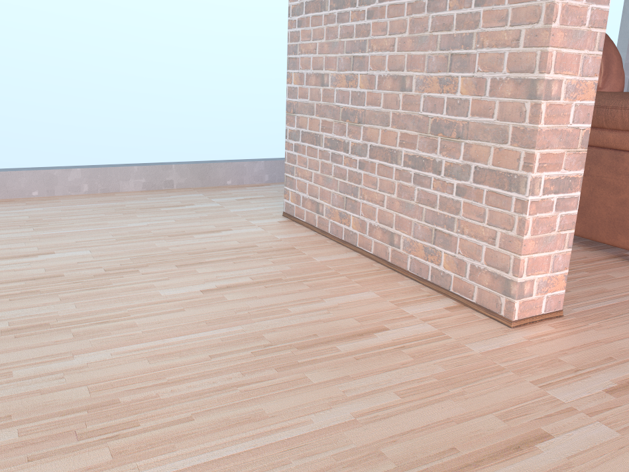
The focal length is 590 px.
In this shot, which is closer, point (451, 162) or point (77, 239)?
point (451, 162)

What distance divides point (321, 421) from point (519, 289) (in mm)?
735

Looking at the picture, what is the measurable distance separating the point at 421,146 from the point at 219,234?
3.16 feet

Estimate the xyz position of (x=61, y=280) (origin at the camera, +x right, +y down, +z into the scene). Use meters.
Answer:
(-0.79, 0.14, 1.83)

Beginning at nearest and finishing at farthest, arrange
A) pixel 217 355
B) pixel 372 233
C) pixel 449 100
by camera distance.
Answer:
pixel 217 355 < pixel 449 100 < pixel 372 233

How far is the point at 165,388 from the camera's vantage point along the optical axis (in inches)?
48.5

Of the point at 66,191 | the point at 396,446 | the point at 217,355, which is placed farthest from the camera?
the point at 66,191

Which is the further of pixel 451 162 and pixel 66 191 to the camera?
pixel 66 191

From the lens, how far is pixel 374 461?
40.3 inches

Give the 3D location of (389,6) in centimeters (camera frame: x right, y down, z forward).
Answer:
(25, -75, 194)

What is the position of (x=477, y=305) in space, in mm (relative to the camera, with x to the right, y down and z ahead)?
(473, 201, 1711)

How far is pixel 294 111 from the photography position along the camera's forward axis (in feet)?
8.50

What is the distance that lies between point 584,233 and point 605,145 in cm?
37

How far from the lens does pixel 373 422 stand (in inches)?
44.8

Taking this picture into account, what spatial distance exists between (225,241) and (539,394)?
139 cm

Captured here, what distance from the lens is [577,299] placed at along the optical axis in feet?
6.02

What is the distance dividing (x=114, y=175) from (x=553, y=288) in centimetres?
235

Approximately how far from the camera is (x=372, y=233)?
2154 mm

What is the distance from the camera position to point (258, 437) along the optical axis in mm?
1079

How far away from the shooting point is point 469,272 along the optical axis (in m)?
1.73

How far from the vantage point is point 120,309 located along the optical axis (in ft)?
5.35

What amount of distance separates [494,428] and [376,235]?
107 centimetres

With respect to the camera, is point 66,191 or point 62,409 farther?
point 66,191
